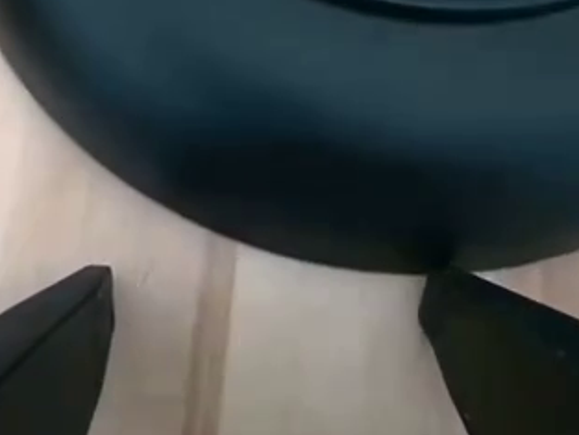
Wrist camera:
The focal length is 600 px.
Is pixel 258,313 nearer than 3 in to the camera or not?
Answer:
no
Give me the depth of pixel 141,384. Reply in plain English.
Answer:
The z-distance from the camera to pixel 141,384 is 102 mm.
